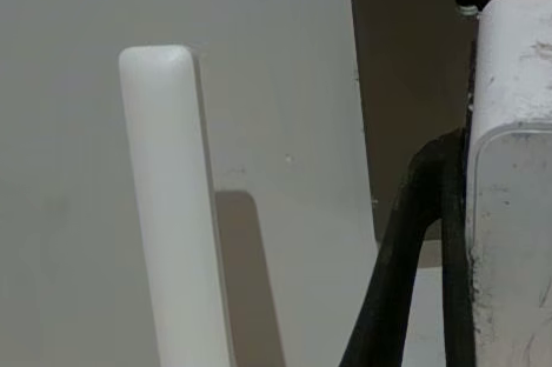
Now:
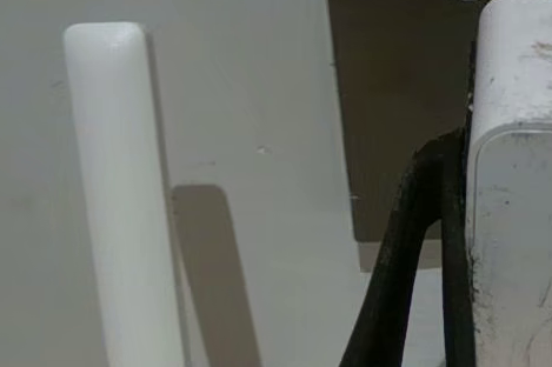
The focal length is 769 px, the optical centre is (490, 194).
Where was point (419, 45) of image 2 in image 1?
[438, 61]
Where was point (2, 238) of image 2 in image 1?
[44, 244]
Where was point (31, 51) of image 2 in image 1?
[74, 70]
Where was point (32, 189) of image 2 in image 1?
[73, 199]
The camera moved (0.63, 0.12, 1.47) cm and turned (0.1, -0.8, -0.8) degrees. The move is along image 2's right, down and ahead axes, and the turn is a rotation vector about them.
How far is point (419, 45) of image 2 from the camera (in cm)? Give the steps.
Match in image 1: (438, 61)
Lens distortion: small
Without the rotation = (438, 61) rotated by (-0.1, 0.8, 0.8) degrees = (451, 62)
Shift in x = 451 - 419 = 32 px
Pixels from centre = 451 - 490 = -39 px
Depth = (focal length · move right - pixels from centre · move ahead) / shift = (769 · 0.63 - (-39) · 1.47) / 32 = (484.47 - (-57.33)) / 32 = 541.8 / 32 = 16.9 cm
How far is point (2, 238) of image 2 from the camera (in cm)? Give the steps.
Match in image 1: (44, 244)
Lens distortion: small
Without the rotation = (44, 244) rotated by (-0.1, 0.8, 0.8) degrees = (58, 239)
Shift in x = 58 - 2 = 56 px
Pixels from centre = 58 - 490 = -432 px
Depth = (focal length · move right - pixels from centre · move ahead) / shift = (769 · 0.63 - (-432) · 1.47) / 56 = (484.47 - (-635.04)) / 56 = 1119.51 / 56 = 20.0 cm
